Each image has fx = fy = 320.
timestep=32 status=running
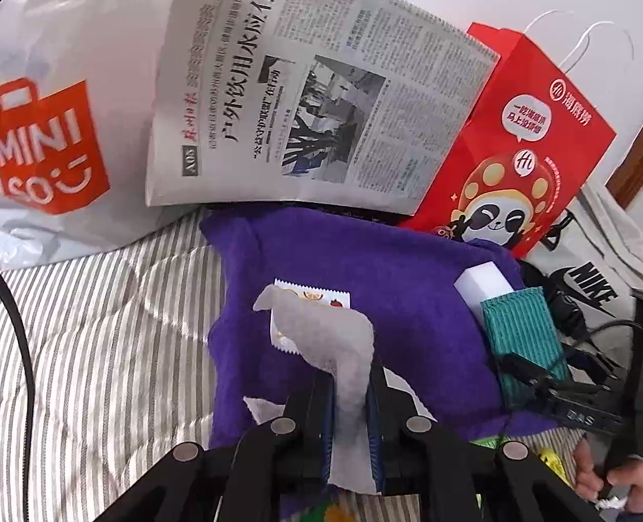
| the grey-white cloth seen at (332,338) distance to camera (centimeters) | 12.0 |
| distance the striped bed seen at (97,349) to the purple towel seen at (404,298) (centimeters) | 26.5 |
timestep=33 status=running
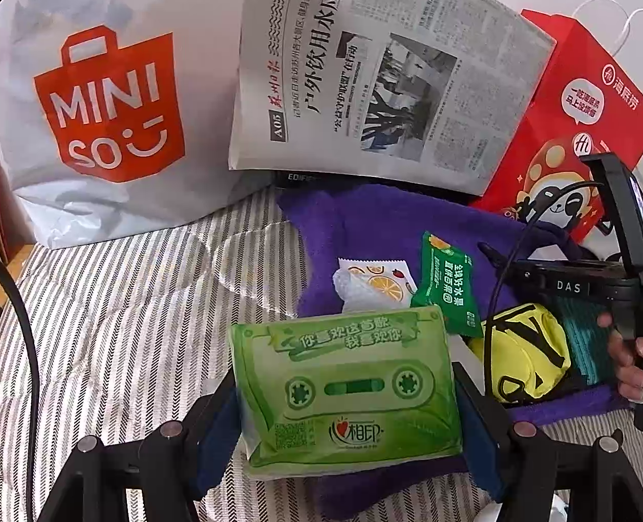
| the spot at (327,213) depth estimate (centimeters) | 22.9 |
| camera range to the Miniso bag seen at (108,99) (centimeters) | 11.9 |
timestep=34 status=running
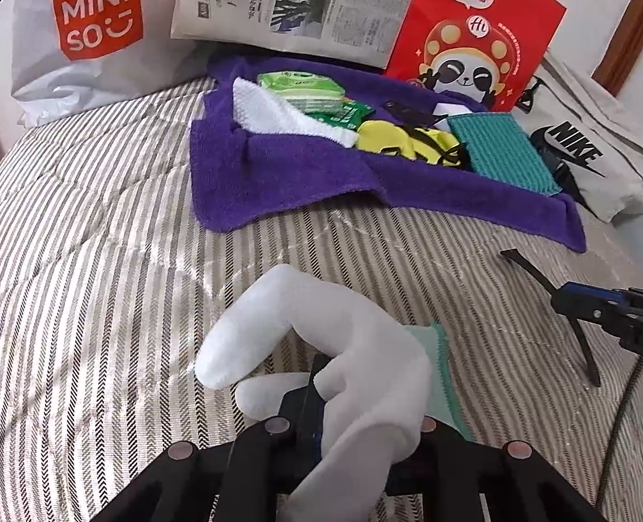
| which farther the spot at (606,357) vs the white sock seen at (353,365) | spot at (606,357) |
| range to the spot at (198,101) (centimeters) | 27.5 |
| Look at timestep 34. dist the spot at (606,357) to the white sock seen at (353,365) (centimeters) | 26.7 |
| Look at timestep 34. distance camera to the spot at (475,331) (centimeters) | 16.8 |
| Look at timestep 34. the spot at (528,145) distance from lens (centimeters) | 26.7 |
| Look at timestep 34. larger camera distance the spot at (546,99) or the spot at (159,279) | spot at (546,99) |
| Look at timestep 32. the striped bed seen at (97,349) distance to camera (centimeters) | 17.1 |
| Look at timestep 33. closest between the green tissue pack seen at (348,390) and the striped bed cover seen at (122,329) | green tissue pack |
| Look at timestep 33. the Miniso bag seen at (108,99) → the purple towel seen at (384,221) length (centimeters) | 23.1 |
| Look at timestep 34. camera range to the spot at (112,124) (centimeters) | 22.9 |
